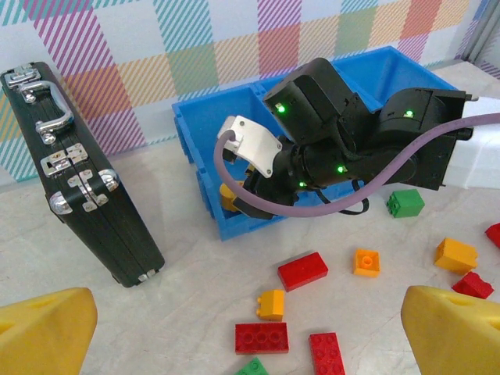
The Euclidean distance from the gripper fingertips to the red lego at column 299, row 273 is 13.6 inches.
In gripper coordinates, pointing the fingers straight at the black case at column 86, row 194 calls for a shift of 5.8 inches left and 2.2 inches down.
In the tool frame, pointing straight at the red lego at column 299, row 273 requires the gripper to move down.
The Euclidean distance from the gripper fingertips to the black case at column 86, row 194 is 9.5 inches.
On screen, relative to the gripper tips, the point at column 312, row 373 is lower.
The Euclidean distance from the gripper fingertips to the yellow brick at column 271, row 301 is 12.4 inches.
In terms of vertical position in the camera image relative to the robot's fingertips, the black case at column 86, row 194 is further up.
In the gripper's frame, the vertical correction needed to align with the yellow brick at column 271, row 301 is 8.9 inches down.
